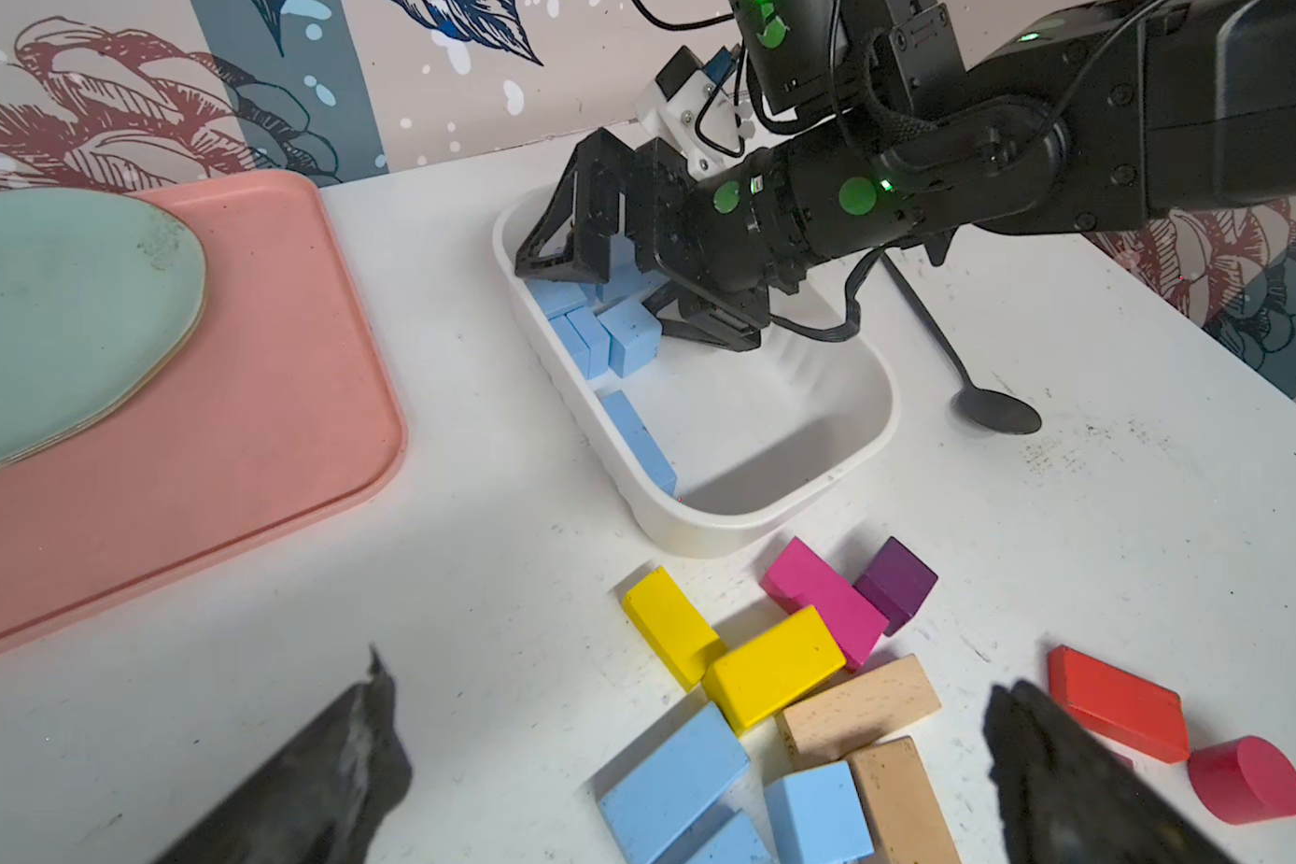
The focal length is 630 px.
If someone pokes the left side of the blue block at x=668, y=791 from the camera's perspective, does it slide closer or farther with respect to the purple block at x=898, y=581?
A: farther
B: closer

B

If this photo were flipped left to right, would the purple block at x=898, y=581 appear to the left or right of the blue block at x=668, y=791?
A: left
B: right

A

